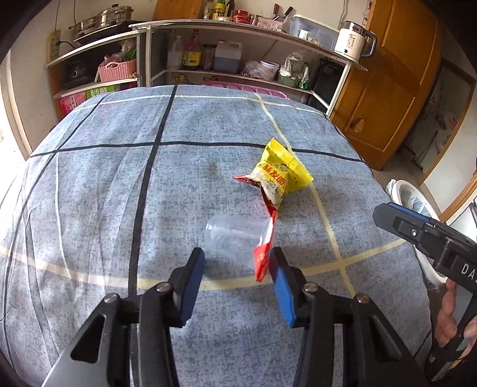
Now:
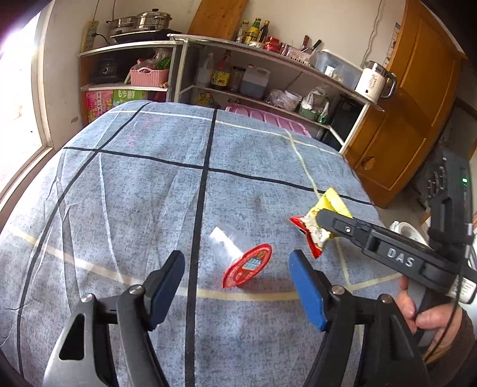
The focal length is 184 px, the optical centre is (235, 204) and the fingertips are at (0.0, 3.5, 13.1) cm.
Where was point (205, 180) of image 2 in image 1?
[154, 156]
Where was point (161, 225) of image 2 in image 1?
[105, 212]
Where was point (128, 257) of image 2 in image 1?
[74, 250]
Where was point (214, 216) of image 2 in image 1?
[159, 192]
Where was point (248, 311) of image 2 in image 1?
[198, 303]
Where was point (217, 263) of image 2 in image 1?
[160, 247]
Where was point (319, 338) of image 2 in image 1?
[298, 335]
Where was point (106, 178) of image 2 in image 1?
[60, 176]
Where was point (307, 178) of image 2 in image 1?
[278, 137]
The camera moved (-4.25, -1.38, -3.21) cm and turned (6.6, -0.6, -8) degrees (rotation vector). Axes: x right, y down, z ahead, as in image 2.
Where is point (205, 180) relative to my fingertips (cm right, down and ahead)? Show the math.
In image 1: (154, 156)
Lens distortion: too large to triangulate
Estimated depth ≈ 21.8 cm
Right of the camera = (x - centre x) · depth / focal length = (205 - 235) · 21.8 / 184 = -3.6 cm
Down from the camera = (y - centre y) · depth / focal length = (180 - 204) · 21.8 / 184 = -2.8 cm
Offset = (right, down, depth) - fingertips = (-3.6, -2.8, 21.8) - (0.0, 3.5, 13.1) = (-3.6, -6.3, 8.7) cm
Between the fingers? no
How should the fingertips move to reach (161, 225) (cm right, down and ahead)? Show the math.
In image 1: (105, 212)
Lens distortion: too large to triangulate
Estimated depth ≈ 16.1 cm
Right of the camera ≈ -7.0 cm
Down from the camera ≈ 1.9 cm
Offset = (right, down, depth) - fingertips = (-7.0, 1.9, 16.1) - (0.0, 3.5, 13.1) = (-7.0, -1.6, 3.0) cm
Between the fingers? no
